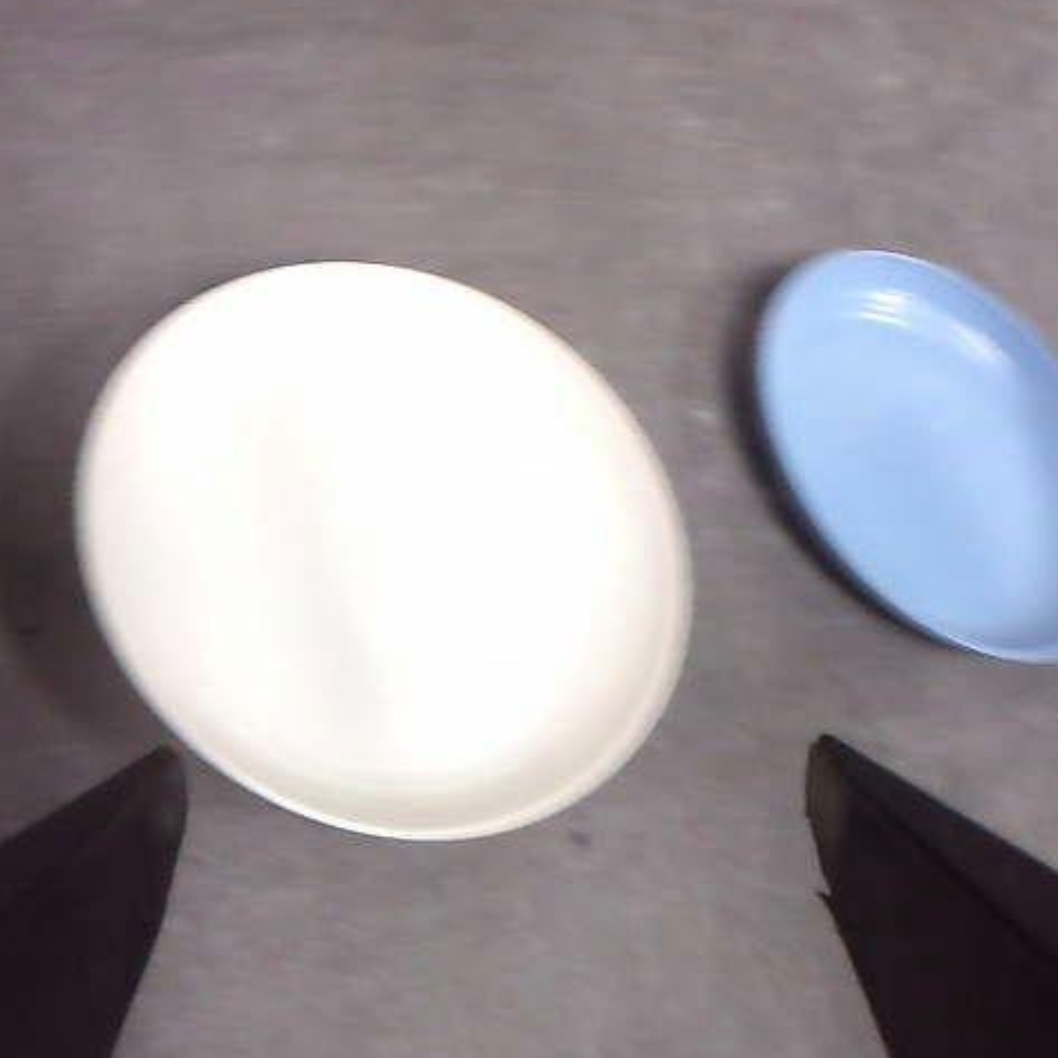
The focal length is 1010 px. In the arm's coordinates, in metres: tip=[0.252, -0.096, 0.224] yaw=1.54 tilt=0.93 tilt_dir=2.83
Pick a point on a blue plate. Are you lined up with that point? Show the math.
Blue plate: pixel (947, 452)
Where the gripper would land if lowered vertically: (261, 967)
Offset right in the picture ≈ 0.293 m
Offset up in the picture ≈ 0.231 m
Picture right, in the arm's axes = (cos(yaw), sin(yaw)) = (cos(1.54), sin(1.54)) = (0.031, 1.000)
Picture up, in the arm's axes = (-sin(yaw), cos(yaw)) = (-1.000, 0.031)
Move = offset right * picture right + offset up * picture up = 0.293 * (0.031, 1.000) + 0.231 * (-1.000, 0.031) = (-0.222, 0.300) m
Target = tip + move = (0.252, -0.096) + (-0.222, 0.300) = (0.030, 0.204) m
Length of the move = sqrt((-0.222)^2 + 0.300^2) = 0.373 m
Lined up (within 0.02 m)? 0.373 >= 0.02, so no
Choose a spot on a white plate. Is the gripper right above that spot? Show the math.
White plate: pixel (383, 549)
Where the gripper would land if lowered vertically: (261, 967)
Offset right in the picture ≈ 0.026 m
Offset up in the picture ≈ 0.135 m
Picture right, in the arm's axes = (cos(yaw), sin(yaw)) = (cos(1.54), sin(1.54)) = (0.031, 1.000)
Picture up, in the arm's axes = (-sin(yaw), cos(yaw)) = (-1.000, 0.031)
Move = offset right * picture right + offset up * picture up = 0.026 * (0.031, 1.000) + 0.135 * (-1.000, 0.031) = (-0.134, 0.030) m
Target = tip + move = (0.252, -0.096) + (-0.134, 0.030) = (0.118, -0.066) m
Length of the move = sqrt((-0.134)^2 + 0.030^2) = 0.137 m
Lined up (within 0.02 m)? 0.137 >= 0.02, so no
